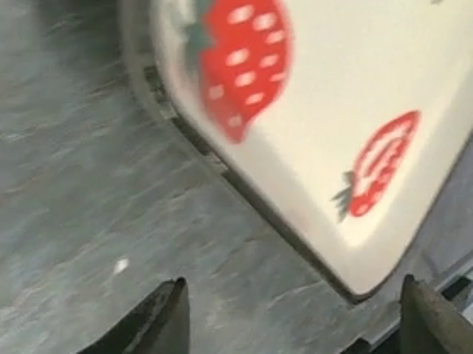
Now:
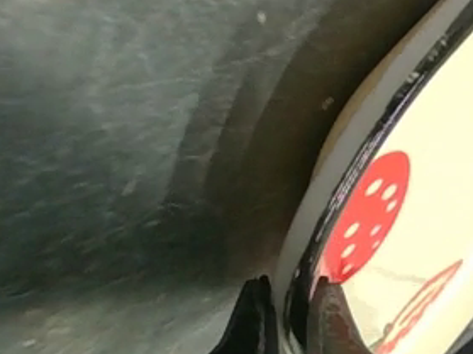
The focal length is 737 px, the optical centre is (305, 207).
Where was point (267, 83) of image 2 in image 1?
out of view
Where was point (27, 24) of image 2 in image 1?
out of view
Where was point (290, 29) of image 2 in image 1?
out of view
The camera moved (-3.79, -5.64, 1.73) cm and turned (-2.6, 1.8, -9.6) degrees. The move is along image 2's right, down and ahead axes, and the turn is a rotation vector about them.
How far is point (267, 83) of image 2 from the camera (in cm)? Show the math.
In image 1: out of view, so can't triangulate
Estimated depth ≈ 11.3 cm
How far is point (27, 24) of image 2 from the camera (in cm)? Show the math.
In image 1: out of view, so can't triangulate
Estimated depth ≈ 7.2 cm
